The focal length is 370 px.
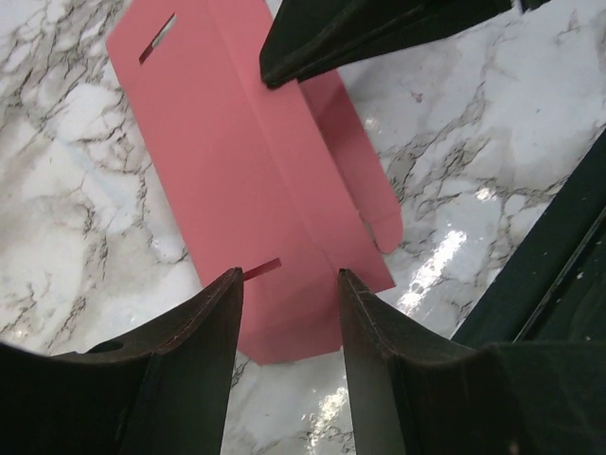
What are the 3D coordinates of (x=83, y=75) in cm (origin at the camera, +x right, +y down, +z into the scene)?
(-14.2, -10.0, 23.4)

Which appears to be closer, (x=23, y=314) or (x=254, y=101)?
(x=254, y=101)

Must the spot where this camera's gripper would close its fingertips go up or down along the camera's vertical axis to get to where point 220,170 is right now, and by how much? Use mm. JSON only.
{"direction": "up", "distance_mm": 46}

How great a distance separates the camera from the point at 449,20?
12.1 cm

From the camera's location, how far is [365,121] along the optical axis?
0.237 metres

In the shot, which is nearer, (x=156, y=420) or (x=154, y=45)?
(x=156, y=420)

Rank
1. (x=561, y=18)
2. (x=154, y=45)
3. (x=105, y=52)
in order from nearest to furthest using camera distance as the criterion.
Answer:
(x=154, y=45) < (x=105, y=52) < (x=561, y=18)

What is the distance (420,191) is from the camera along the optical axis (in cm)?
23.0

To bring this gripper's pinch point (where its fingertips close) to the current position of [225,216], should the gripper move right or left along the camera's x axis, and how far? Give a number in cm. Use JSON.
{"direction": "left", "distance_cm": 2.9}

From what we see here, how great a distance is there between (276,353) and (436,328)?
3.78 inches

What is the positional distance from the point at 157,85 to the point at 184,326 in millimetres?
137

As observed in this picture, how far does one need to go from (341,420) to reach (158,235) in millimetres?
146

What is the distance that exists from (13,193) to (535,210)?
1.040 feet

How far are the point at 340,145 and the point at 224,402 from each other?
163mm

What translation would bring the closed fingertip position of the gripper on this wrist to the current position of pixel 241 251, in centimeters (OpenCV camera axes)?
(-2.2, -1.0, 1.5)

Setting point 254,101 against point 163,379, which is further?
point 254,101

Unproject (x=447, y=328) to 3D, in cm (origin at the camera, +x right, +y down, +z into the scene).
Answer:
(8.2, 5.6, 21.3)

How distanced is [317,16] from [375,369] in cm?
11.1

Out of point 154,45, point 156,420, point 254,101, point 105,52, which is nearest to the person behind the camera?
point 156,420

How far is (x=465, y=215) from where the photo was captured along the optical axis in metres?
0.228

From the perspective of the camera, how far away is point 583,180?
0.780ft

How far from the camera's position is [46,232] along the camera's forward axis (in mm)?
212

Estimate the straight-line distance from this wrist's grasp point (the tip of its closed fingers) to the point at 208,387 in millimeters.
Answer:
62

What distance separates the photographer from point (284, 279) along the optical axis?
0.503 feet

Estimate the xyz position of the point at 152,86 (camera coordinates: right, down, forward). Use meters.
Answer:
(-0.075, -0.071, 0.181)

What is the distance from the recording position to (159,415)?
6.3 centimetres

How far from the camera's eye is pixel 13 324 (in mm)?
201
